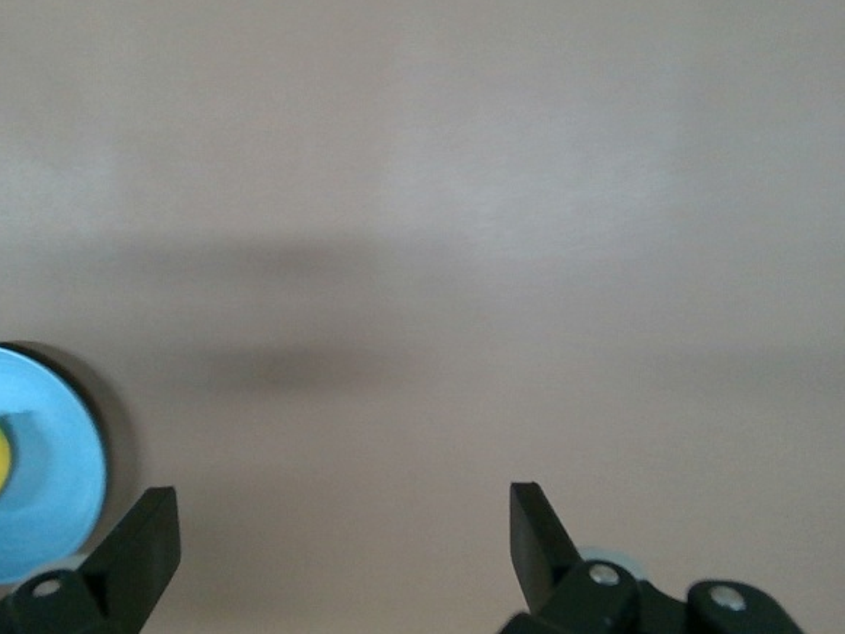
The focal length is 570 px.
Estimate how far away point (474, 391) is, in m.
0.442
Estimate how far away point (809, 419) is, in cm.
42.8
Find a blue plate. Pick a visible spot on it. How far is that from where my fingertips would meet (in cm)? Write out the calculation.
Where the fingertips would meet: pixel (346, 492), depth ~ 16.4 cm
Blue plate: pixel (45, 511), depth ~ 46.1 cm
Ahead = object depth - fingertip depth = 46.1 - 16.4 = 29.7 cm
Right of the fingertips ~ -26.8 cm
Down from the fingertips ~ 12.5 cm
Total distance = sqrt(ahead**2 + right**2 + down**2) = sqrt(29.7**2 + (-26.8)**2 + 12.5**2) = 41.9 cm
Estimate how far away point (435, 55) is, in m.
0.415
